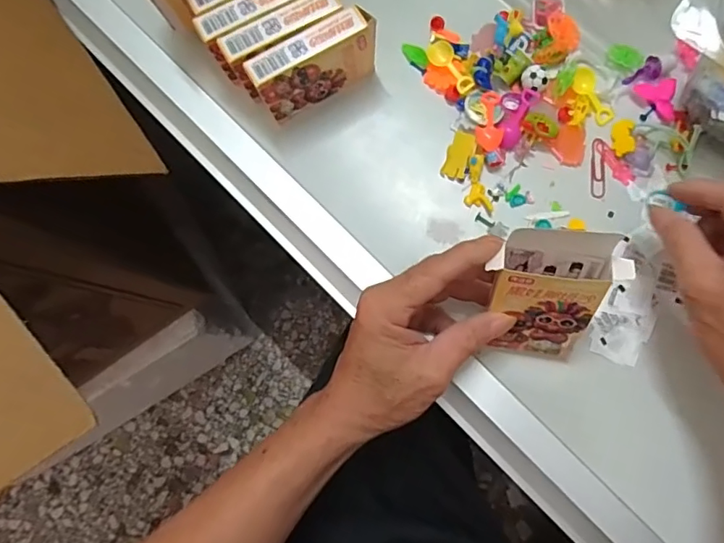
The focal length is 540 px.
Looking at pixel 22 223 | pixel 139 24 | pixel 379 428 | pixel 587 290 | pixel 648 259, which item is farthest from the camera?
pixel 22 223

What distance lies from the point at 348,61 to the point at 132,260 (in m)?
0.45

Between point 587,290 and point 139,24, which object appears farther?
point 139,24

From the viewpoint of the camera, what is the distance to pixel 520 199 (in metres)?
0.41

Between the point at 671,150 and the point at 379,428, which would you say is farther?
the point at 671,150

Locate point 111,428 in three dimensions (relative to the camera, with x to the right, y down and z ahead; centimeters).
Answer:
(-47.0, 29.7, 110.2)

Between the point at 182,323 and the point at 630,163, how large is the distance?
2.209 ft

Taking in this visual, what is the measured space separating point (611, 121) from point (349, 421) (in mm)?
307

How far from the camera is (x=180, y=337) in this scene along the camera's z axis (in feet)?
2.77

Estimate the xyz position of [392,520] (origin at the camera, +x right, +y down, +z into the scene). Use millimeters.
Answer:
(30, 227, 503)

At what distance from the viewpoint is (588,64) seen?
414 mm

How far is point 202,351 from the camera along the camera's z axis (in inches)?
43.09

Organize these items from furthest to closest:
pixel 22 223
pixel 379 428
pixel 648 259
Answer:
pixel 22 223 → pixel 648 259 → pixel 379 428

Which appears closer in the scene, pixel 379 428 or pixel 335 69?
pixel 379 428

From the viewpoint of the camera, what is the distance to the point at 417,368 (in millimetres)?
329

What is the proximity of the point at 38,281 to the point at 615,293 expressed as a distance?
19.80 inches

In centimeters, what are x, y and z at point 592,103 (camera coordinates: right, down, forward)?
(18.6, -13.5, 40.6)

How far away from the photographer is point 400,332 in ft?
1.07

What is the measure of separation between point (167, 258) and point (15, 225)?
0.701 ft

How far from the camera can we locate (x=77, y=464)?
3.644ft

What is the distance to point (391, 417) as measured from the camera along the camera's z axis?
340 millimetres

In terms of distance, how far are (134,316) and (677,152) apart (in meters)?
0.64

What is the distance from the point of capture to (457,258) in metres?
0.32
